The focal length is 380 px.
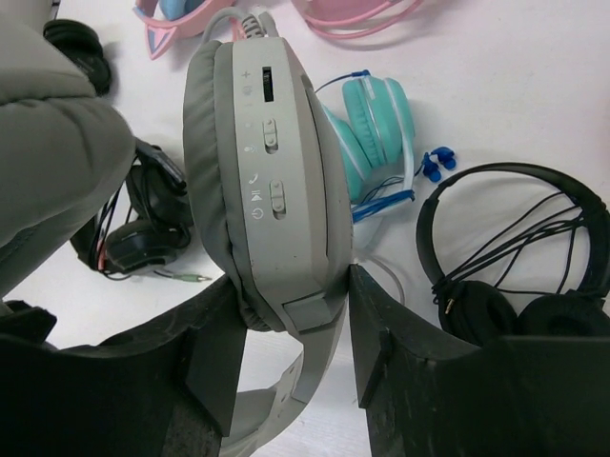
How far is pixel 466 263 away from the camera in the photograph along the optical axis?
0.339m

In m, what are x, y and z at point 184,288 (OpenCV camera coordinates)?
(-0.152, 0.073, 0.438)

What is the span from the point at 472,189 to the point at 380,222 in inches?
3.69

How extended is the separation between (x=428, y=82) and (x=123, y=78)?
16.35 inches

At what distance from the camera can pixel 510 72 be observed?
37.1 cm

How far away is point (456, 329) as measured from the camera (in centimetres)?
29.3

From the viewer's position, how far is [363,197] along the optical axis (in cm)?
35.9

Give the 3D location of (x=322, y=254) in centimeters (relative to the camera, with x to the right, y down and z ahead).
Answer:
(0.3, 0.9, 12.1)

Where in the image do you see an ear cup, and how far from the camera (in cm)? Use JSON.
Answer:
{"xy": [257, 171], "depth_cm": 11.5}

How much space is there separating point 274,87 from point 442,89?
0.322m

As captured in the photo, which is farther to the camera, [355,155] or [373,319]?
[355,155]

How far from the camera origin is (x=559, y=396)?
0.030 meters

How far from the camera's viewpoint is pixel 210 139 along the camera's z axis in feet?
0.384

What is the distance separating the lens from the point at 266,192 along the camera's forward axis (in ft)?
0.375

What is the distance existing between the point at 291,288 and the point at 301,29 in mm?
421

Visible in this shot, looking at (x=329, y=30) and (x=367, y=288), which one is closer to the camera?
(x=367, y=288)

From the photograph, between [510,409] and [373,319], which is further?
[373,319]

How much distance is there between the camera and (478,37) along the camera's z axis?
387 mm
